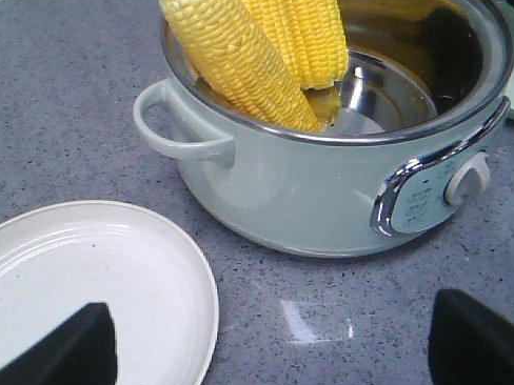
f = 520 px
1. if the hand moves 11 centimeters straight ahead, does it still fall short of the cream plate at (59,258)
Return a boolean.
true
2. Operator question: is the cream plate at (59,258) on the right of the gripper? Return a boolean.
false
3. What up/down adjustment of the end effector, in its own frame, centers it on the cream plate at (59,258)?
down by 11.1 centimeters
